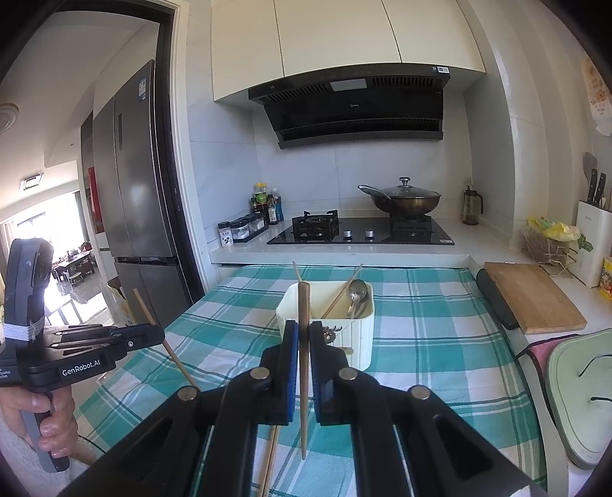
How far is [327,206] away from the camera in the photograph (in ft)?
4.356

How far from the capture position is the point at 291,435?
28.2 cm

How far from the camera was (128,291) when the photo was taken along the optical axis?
1356 millimetres

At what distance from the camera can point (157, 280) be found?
44.48 inches

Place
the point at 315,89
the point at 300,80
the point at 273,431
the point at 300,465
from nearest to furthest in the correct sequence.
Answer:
1. the point at 300,465
2. the point at 273,431
3. the point at 300,80
4. the point at 315,89

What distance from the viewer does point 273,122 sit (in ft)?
3.479

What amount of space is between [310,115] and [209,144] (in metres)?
0.511

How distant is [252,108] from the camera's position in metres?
1.157

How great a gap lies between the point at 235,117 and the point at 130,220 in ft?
2.686

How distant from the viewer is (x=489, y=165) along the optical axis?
0.733m

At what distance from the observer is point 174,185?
822 mm

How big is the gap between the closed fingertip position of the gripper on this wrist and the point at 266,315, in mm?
486

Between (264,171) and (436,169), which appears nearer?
(436,169)

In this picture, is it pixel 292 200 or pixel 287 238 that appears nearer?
pixel 287 238

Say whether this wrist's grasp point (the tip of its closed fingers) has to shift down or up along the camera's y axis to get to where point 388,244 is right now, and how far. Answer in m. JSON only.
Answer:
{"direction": "up", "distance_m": 0.112}

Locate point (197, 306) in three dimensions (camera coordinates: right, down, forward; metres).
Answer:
(-0.327, 0.130, 0.681)

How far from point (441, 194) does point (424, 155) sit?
0.760 ft

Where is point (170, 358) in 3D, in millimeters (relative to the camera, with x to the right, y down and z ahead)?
(-307, 220, 456)

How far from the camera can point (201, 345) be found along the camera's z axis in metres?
0.497

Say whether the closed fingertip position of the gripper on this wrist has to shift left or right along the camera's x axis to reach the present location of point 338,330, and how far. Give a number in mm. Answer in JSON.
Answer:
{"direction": "right", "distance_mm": 56}

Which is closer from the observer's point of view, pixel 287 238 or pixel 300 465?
pixel 300 465

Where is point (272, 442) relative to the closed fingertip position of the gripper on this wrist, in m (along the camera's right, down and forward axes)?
(-0.044, 0.222, 0.138)

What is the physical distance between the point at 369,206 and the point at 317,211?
0.304 m

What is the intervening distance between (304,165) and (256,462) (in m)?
1.341

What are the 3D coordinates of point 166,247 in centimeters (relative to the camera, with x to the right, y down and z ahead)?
(-65.5, -8.1, 100.0)

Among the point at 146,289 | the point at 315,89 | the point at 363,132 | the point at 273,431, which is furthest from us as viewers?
the point at 146,289

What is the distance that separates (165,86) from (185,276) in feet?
2.897
